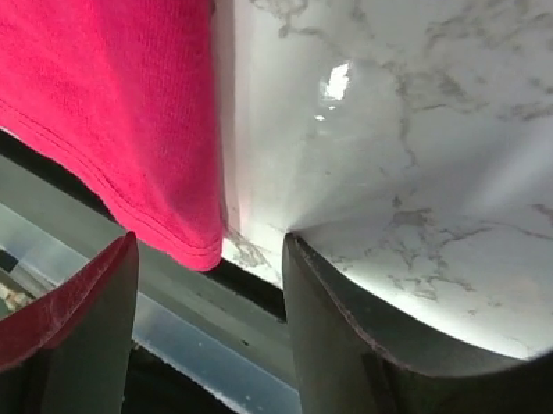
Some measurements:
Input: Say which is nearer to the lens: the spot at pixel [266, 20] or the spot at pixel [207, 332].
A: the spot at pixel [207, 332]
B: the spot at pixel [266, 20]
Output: B
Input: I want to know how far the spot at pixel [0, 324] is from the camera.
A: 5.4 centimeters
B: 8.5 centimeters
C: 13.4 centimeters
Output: B
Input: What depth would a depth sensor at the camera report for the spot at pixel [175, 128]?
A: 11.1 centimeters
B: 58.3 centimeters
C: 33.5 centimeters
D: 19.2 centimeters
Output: A
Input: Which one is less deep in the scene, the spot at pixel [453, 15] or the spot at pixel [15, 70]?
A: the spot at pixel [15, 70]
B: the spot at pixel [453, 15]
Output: B
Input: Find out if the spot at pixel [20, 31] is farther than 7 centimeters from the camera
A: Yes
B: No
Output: A
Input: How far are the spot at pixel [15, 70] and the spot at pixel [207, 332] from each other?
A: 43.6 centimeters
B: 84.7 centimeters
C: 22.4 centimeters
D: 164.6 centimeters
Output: C
